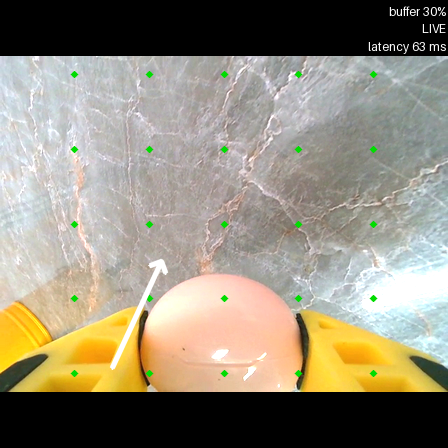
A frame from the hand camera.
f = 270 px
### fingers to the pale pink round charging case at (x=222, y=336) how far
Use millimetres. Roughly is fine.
19 mm

